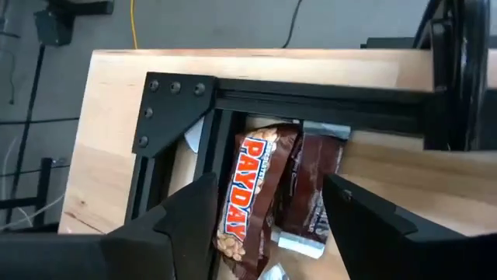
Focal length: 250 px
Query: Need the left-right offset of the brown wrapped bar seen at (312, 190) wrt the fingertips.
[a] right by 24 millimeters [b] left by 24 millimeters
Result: a
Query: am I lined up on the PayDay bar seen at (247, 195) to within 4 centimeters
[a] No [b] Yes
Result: b
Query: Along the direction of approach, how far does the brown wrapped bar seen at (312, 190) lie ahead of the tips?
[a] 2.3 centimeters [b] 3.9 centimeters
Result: a
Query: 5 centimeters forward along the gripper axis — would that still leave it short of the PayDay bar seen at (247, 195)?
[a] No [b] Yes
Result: a
